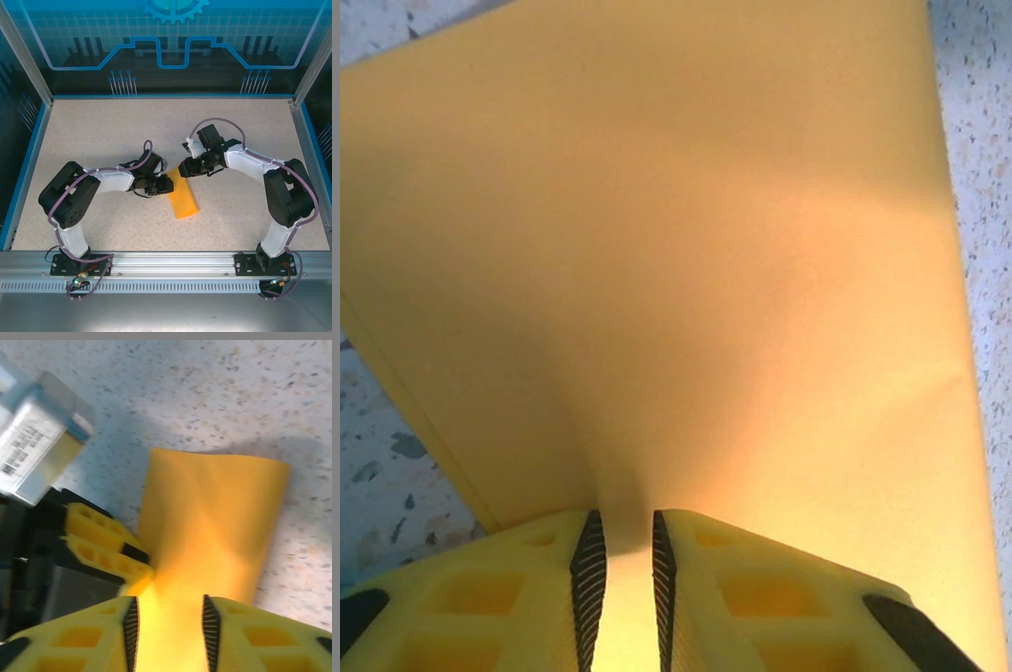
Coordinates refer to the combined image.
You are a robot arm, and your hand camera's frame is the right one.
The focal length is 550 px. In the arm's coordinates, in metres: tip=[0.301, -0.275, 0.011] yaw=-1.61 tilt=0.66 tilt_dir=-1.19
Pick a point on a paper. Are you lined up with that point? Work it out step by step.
Paper: at (630, 252)
Spot straight below the gripper: (619, 532)
Gap right in the picture ~ 0.001 m
Gap up in the picture ~ 0.047 m
Picture right, in the arm's axes = (cos(yaw), sin(yaw)) = (cos(-1.61), sin(-1.61)) = (-0.039, -0.999)
Picture up, in the arm's axes = (-sin(yaw), cos(yaw)) = (0.999, -0.039)
Move = gap right * picture right + gap up * picture up = 0.001 * (-0.039, -0.999) + 0.047 * (0.999, -0.039) = (0.047, -0.003) m
Goal = tip + move = (0.301, -0.275) + (0.047, -0.003) = (0.348, -0.278) m
Length of the move = sqrt(0.047**2 + (-0.003)**2) = 0.047 m
Lined up (within 0.02 m)? 0.047 >= 0.02, so no
